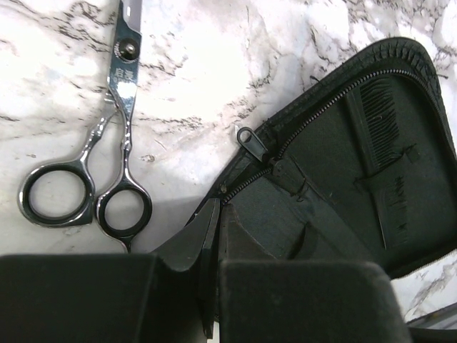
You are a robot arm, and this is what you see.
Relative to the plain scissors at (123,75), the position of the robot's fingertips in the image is lower.
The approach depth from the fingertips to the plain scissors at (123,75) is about 2.2 cm.
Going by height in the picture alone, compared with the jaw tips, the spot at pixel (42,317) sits lower.
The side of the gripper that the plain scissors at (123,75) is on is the left.
